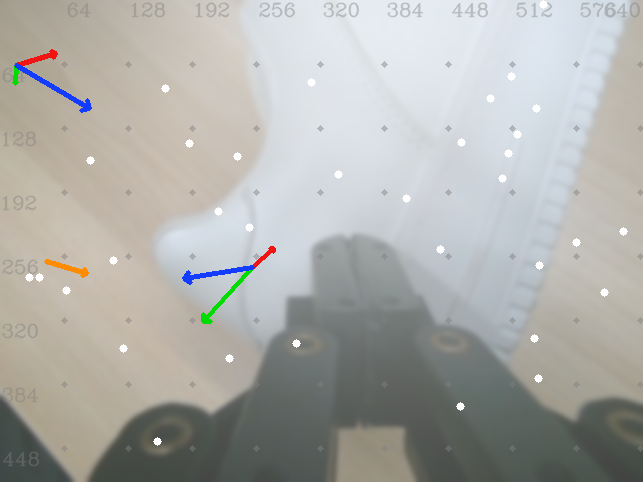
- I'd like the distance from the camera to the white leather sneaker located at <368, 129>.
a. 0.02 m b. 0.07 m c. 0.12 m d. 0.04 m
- c
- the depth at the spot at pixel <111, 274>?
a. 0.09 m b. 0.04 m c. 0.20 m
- c
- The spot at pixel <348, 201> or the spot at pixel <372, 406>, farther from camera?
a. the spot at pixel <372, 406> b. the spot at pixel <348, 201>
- b
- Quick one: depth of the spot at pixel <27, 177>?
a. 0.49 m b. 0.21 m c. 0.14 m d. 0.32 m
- b
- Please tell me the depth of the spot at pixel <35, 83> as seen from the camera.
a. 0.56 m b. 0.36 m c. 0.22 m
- c
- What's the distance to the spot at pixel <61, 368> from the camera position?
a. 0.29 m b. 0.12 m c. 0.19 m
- c
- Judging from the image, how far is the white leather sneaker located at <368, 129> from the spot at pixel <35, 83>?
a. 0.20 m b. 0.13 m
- a
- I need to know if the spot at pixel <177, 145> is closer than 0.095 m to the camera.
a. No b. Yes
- a
